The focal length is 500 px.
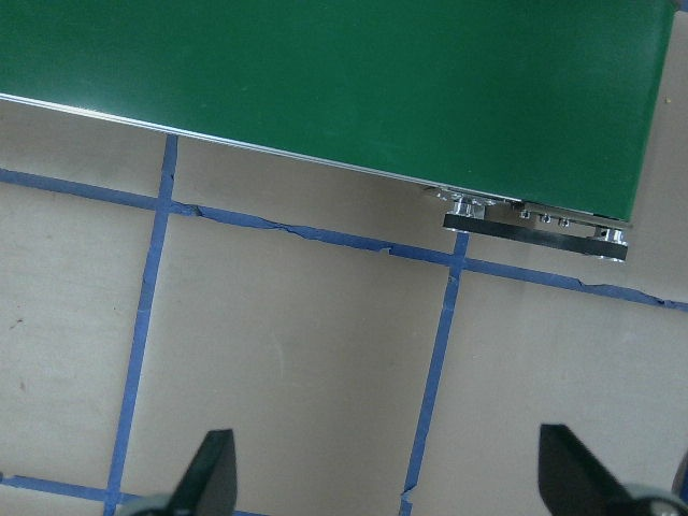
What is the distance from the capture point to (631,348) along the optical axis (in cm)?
41.7

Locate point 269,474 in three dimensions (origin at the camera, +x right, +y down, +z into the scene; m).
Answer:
(-0.065, 0.179, 0.410)

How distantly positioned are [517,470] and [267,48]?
1.257 feet

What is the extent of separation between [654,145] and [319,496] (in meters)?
0.399

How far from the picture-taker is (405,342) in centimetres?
40.7

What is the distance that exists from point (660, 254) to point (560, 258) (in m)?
0.085

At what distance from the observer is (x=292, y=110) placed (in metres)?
0.322

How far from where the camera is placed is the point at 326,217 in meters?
0.396

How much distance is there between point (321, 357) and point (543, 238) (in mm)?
194

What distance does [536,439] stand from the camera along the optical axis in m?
0.418

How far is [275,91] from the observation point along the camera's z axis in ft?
1.052

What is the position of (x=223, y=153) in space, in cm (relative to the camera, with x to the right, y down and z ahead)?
(-9.8, -8.1, 38.9)

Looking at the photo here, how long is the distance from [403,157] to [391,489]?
274 millimetres

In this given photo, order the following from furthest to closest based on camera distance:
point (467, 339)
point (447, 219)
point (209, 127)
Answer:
point (467, 339) > point (447, 219) > point (209, 127)

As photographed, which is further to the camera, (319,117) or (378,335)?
(378,335)

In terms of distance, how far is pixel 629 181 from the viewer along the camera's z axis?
0.338 m

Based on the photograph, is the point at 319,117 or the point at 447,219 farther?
the point at 447,219

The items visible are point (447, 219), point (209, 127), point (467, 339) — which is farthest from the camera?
point (467, 339)

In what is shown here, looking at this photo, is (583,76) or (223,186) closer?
(583,76)

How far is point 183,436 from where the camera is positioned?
0.404 m

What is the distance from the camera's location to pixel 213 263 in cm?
39.5

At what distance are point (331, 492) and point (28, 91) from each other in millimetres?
368

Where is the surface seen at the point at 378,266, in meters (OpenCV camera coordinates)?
(0.025, 0.007, 0.401)
